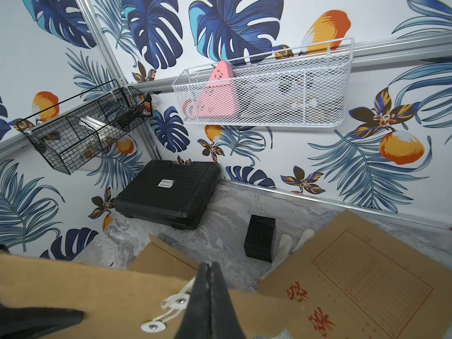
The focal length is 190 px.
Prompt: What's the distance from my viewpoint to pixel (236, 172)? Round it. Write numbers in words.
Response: Thirty-one inches

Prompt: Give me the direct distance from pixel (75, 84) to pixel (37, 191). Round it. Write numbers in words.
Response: Fourteen inches

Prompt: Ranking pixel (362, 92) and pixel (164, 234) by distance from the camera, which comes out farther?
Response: Pixel (164, 234)

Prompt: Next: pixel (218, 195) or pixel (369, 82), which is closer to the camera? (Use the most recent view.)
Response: Pixel (369, 82)

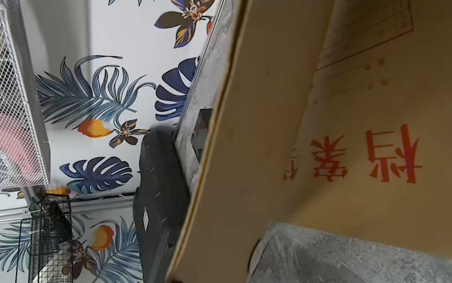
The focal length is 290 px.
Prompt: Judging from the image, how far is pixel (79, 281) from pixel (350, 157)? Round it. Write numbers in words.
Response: Thirty-four inches

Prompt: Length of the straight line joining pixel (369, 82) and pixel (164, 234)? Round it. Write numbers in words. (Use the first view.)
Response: Twenty-seven inches

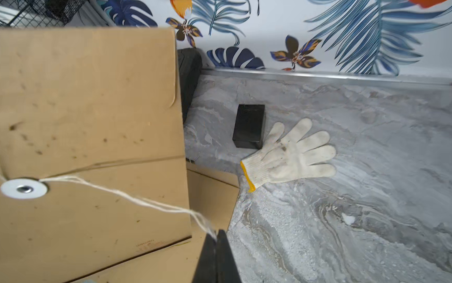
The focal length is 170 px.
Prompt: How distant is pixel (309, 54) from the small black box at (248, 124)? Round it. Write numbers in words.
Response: Ten inches

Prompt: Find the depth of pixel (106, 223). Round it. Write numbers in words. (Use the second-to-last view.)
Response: Thirty-seven inches

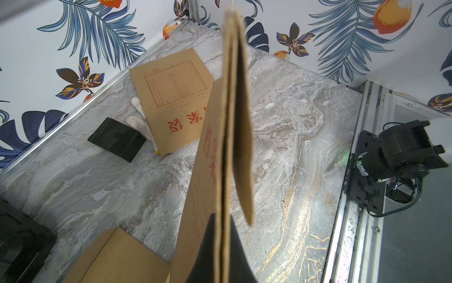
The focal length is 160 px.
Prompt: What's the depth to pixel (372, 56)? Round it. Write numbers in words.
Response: Twenty inches

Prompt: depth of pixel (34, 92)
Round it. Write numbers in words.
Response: Fifteen inches

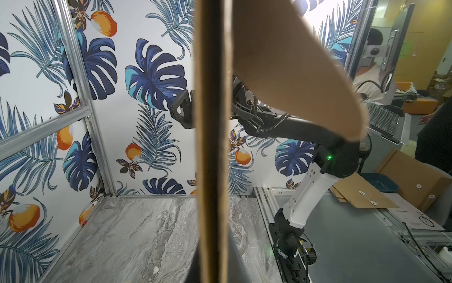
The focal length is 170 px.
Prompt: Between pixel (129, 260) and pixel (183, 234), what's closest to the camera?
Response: Pixel (129, 260)

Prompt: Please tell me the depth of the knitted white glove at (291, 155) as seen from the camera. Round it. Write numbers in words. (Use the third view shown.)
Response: Seventeen inches

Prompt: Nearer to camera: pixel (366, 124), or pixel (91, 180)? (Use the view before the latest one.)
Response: Pixel (91, 180)

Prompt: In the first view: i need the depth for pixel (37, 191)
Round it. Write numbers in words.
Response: Twenty-two inches

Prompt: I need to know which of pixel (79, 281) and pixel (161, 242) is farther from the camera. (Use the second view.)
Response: Pixel (79, 281)

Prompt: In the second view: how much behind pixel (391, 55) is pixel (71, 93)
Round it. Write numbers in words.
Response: Thirteen inches

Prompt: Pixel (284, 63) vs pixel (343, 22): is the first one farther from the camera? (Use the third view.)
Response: Yes

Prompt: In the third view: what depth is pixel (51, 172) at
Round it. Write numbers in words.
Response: Five inches

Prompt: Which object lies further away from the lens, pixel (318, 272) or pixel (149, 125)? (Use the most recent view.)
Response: Pixel (149, 125)

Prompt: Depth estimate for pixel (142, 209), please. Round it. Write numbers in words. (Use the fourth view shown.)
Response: Fourteen inches

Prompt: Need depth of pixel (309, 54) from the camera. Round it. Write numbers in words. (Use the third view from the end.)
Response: Nineteen inches

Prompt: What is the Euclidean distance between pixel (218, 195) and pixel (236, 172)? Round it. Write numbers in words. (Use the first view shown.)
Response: Five inches

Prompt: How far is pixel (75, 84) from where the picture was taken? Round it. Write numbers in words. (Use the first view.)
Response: Twenty-four inches

